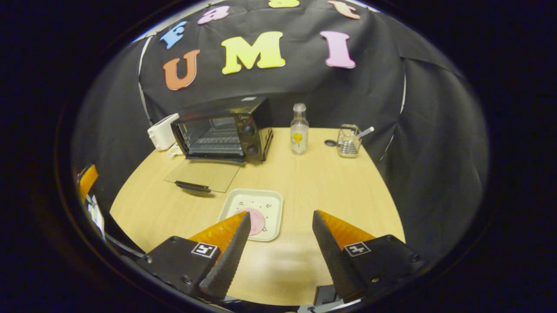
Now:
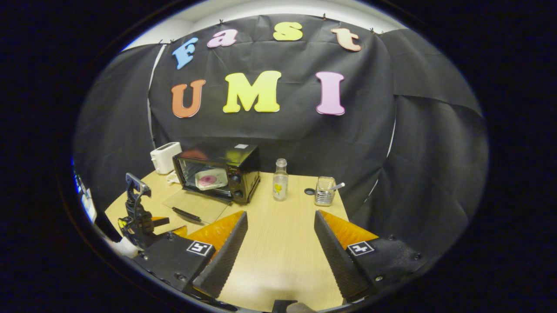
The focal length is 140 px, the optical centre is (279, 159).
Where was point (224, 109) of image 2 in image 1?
[224, 71]
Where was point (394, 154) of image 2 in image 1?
[407, 110]
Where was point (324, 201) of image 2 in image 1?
[349, 152]
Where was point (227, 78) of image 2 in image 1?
[223, 43]
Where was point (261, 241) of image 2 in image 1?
[289, 203]
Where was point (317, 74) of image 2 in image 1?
[321, 33]
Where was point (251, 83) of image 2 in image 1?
[251, 44]
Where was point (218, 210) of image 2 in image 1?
[229, 174]
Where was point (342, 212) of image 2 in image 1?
[369, 164]
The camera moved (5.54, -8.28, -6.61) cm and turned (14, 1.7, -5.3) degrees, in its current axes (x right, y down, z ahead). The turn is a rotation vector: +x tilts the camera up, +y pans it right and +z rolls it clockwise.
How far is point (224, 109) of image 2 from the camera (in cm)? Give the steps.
Match in image 1: (224, 71)
Lens distortion: too large to triangulate
Depth ~ 79.6 cm
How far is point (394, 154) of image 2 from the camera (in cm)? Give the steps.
Match in image 1: (407, 110)
Lens distortion: too large to triangulate
Depth ~ 66.3 cm
